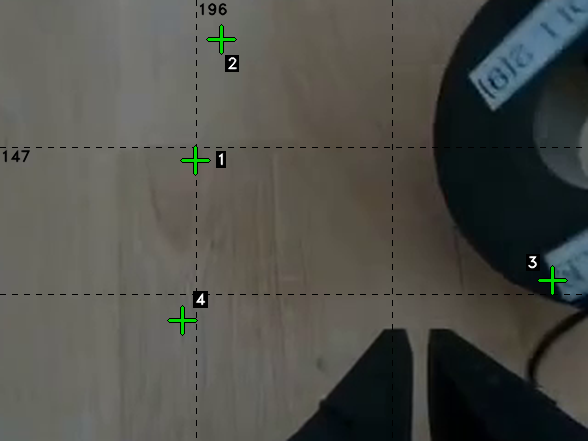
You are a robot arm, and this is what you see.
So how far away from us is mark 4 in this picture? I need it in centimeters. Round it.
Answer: Somewhere near 13 cm.
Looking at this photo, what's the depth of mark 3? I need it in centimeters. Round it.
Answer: 11 cm.
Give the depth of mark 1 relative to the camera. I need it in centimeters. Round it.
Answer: Its depth is about 15 cm.
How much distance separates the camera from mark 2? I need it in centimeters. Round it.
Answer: I'd say 17 cm.
